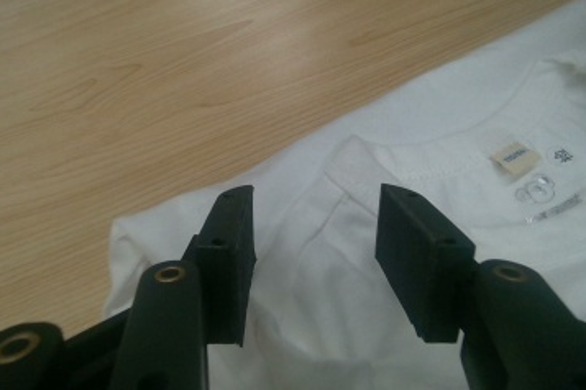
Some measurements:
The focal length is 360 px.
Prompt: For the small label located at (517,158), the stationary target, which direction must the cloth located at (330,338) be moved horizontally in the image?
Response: right

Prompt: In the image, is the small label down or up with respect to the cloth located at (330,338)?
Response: up

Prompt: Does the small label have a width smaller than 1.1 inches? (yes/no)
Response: yes

